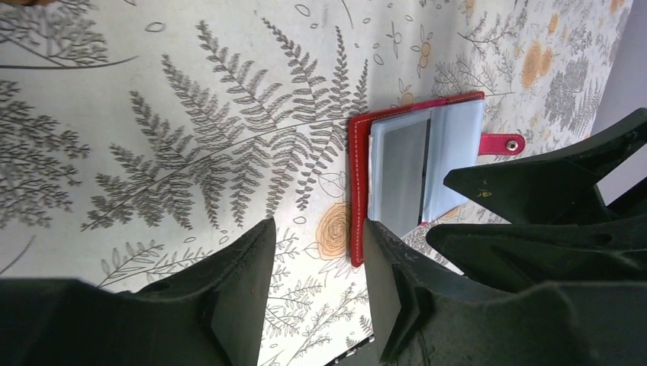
### The red cover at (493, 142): left or right of the hand?
Right

### How far must the end effector move forward until its tips are level with the red cover? Roughly is fine.
14 centimetres

